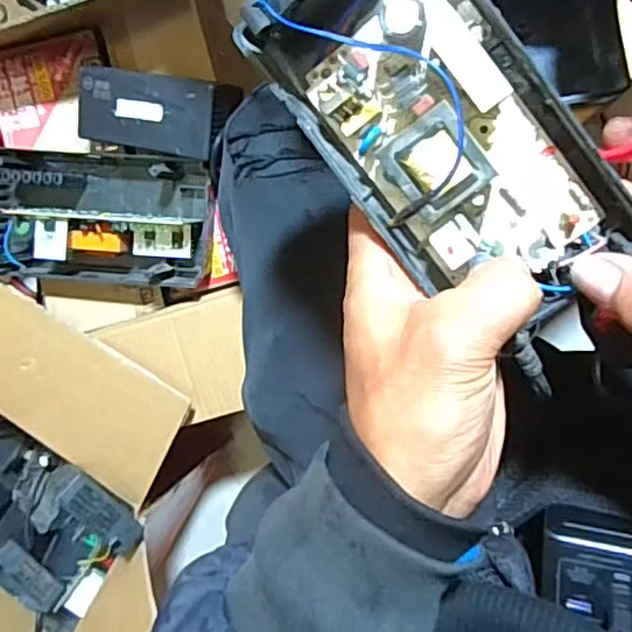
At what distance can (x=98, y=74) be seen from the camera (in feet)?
2.02

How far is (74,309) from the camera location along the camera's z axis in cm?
70.5

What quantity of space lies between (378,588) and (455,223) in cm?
14.1

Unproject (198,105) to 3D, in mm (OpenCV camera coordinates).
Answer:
(-104, -192, 581)

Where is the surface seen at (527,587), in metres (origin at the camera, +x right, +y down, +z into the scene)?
(0.108, 0.133, 0.355)

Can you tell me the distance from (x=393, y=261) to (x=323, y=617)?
0.14 m

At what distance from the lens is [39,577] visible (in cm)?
79.3

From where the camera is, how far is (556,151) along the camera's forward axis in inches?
10.47

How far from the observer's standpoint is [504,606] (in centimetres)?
33.1

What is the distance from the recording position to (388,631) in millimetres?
266

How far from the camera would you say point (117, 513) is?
0.66m

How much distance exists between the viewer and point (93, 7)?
66.4 centimetres

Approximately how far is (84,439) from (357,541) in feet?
1.71

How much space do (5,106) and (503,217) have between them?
0.60 metres

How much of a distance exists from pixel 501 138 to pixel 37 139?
56.9 centimetres

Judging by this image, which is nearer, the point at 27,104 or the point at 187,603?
the point at 187,603

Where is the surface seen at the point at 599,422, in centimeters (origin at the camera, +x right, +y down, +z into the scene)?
(18.1, 6.4, 42.9)

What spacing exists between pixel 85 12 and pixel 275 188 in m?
0.38

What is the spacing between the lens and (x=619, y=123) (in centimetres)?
27.7
